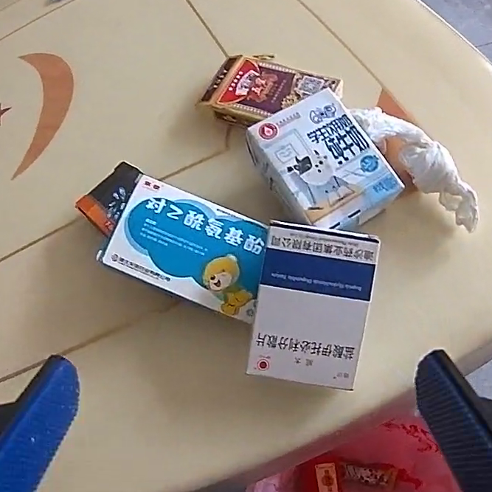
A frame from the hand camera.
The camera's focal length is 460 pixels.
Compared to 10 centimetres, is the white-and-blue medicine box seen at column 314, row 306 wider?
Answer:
no
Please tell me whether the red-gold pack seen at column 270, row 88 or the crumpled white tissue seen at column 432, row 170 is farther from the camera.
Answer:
the red-gold pack
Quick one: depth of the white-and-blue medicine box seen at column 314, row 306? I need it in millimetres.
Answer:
237 millimetres
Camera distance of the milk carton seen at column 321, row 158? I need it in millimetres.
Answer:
271 millimetres
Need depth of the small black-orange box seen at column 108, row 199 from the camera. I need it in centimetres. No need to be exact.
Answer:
31 centimetres
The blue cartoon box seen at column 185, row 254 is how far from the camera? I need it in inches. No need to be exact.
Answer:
10 inches
